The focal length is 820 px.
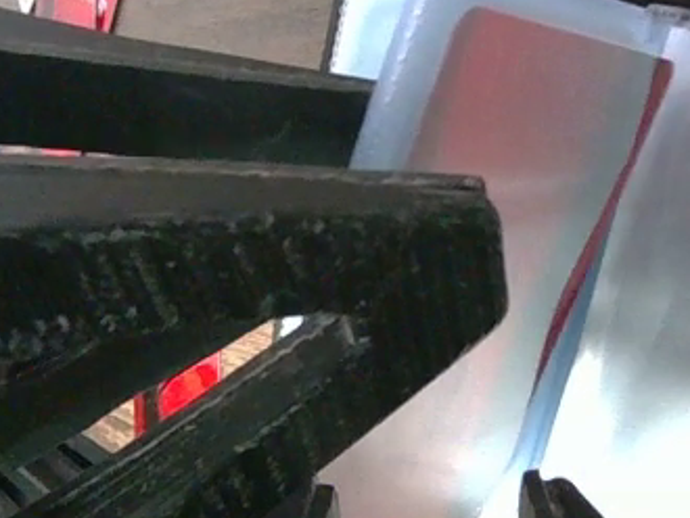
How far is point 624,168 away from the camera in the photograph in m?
0.114

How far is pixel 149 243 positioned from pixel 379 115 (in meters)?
0.029

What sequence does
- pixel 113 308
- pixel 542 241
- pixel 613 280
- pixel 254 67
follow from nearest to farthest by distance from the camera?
pixel 113 308 < pixel 254 67 < pixel 542 241 < pixel 613 280

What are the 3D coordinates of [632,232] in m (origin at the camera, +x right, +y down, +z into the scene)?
(0.044, -0.004, 0.122)

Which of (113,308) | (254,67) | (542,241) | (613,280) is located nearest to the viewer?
(113,308)

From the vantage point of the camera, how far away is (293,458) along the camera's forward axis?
0.239 ft

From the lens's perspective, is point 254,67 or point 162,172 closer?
point 162,172

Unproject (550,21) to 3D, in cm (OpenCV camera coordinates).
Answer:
(2.2, -2.5, 8.4)

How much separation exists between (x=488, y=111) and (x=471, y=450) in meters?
0.057

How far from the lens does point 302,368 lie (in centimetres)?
7.3

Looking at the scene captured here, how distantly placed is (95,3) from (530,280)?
22.4 centimetres

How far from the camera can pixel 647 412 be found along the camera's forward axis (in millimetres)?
123

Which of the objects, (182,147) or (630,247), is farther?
(630,247)

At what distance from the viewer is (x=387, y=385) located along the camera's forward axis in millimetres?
73

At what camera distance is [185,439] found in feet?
0.243

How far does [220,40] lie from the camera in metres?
0.224

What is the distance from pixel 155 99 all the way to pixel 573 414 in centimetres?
8.6

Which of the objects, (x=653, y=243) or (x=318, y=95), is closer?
(x=318, y=95)

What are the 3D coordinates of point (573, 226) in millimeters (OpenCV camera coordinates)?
(31, -4, 109)

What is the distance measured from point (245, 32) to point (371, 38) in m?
0.071

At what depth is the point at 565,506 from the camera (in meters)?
0.082

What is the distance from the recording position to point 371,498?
0.108 m

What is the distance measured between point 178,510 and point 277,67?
45 millimetres
